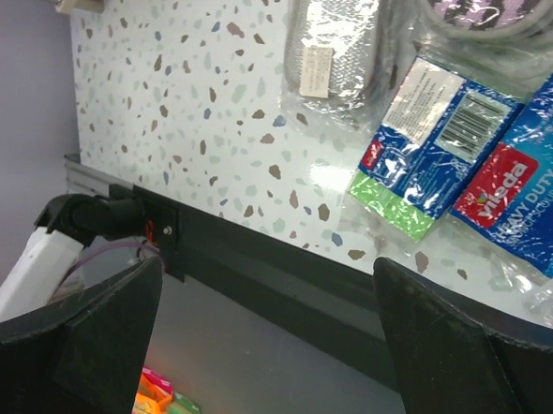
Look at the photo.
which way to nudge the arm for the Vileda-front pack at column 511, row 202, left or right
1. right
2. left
1
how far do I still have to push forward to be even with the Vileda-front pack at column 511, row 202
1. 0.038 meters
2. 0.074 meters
2
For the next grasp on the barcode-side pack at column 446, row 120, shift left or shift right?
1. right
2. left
1
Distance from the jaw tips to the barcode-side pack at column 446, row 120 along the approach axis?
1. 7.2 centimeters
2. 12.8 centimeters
2
